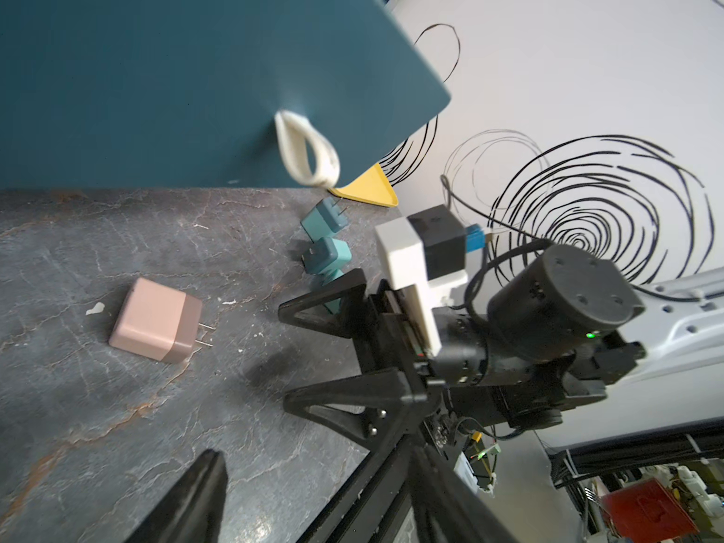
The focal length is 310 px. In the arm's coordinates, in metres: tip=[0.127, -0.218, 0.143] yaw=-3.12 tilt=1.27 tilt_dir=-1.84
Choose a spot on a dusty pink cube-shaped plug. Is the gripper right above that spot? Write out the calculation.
Dusty pink cube-shaped plug: pixel (156, 327)
Going straight down, the gripper lands at: (146, 503)
Error right in the picture ≈ -0.031 m (as if seen from straight overhead; perspective puts the point's pixel right of the landing spot)
Error up in the picture ≈ 0.081 m
Picture right, in the arm's axes = (cos(yaw), sin(yaw)) = (cos(-3.12), sin(-3.12)) = (-1.000, -0.022)
Picture up, in the arm's axes = (-sin(yaw), cos(yaw)) = (0.022, -1.000)
Move = error right * picture right + error up * picture up = -0.031 * (-1.000, -0.022) + 0.081 * (0.022, -1.000) = (0.033, -0.080) m
Target = tip + move = (0.127, -0.218) + (0.033, -0.080) = (0.160, -0.298) m
Length of the move = sqrt(0.033^2 + (-0.080)^2) = 0.087 m
Lined up (within 0.02 m)? 0.087 >= 0.02, so no
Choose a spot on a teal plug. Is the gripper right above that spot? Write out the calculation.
Teal plug: pixel (324, 222)
Going straight down, the gripper lands at: (146, 503)
Error right in the picture ≈ 0.112 m
Error up in the picture ≈ 0.282 m
Picture right, in the arm's axes = (cos(yaw), sin(yaw)) = (cos(-3.12), sin(-3.12)) = (-1.000, -0.022)
Picture up, in the arm's axes = (-sin(yaw), cos(yaw)) = (0.022, -1.000)
Move = error right * picture right + error up * picture up = 0.112 * (-1.000, -0.022) + 0.282 * (0.022, -1.000) = (-0.106, -0.284) m
Target = tip + move = (0.127, -0.218) + (-0.106, -0.284) = (0.021, -0.502) m
Length of the move = sqrt((-0.106)^2 + (-0.284)^2) = 0.303 m
Lined up (within 0.02 m)? 0.303 >= 0.02, so no
